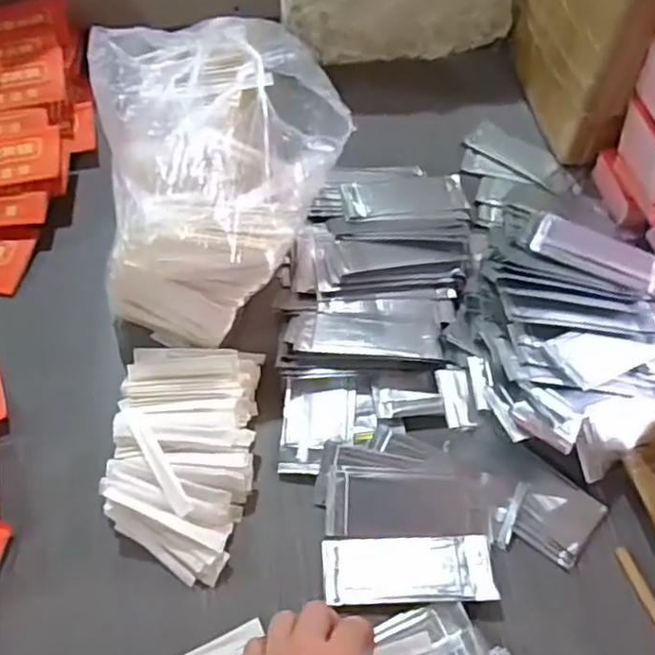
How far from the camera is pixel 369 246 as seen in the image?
0.595 meters

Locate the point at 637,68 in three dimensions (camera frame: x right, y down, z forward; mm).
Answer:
(272, -225, 605)

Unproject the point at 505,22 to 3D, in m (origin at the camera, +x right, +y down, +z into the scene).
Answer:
(0.198, -0.338, 0.772)

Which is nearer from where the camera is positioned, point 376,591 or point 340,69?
point 376,591

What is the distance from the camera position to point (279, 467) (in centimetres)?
50.8

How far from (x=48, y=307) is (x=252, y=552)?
0.315 meters

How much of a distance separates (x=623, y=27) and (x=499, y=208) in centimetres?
17.5

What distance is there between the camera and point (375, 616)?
447mm

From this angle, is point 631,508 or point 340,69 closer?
point 631,508

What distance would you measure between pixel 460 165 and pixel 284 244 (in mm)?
280

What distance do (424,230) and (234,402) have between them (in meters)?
0.248

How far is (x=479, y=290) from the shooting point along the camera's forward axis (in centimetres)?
57.0

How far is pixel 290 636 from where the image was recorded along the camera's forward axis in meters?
0.400

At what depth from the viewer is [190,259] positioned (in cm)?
49.7

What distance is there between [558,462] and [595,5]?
15.41 inches

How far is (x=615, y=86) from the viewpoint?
624 millimetres

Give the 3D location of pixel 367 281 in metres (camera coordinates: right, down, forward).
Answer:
(0.034, -0.038, 0.571)

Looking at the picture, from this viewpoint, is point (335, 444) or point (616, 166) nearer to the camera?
point (335, 444)

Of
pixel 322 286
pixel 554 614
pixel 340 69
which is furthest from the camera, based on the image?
pixel 340 69

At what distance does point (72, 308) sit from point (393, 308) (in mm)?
305

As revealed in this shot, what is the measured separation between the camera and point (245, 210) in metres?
0.517

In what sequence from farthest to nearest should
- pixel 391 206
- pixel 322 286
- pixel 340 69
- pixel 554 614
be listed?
pixel 340 69 → pixel 391 206 → pixel 322 286 → pixel 554 614

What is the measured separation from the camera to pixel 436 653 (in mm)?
431
